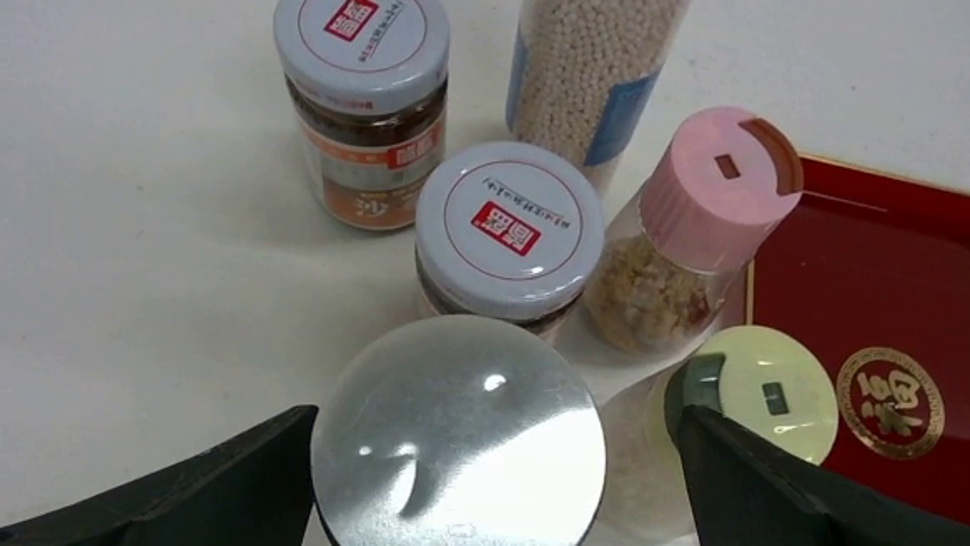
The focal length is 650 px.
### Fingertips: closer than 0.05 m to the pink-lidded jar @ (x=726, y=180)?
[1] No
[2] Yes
[1]

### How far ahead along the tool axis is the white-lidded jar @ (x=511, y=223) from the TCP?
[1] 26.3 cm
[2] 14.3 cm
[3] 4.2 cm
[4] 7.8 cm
[4]

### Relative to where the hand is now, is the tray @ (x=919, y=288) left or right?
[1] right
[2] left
[1]

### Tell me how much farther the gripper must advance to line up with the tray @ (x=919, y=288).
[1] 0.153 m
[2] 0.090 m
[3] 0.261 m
[1]

